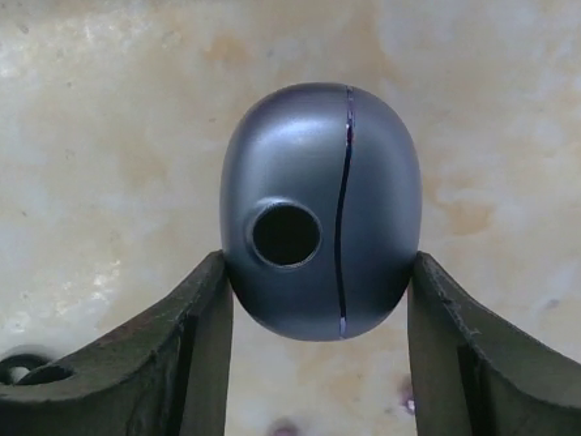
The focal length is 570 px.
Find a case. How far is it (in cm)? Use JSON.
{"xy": [321, 199], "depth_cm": 12.0}
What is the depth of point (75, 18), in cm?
17.9
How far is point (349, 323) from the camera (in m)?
0.130
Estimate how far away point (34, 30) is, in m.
0.177
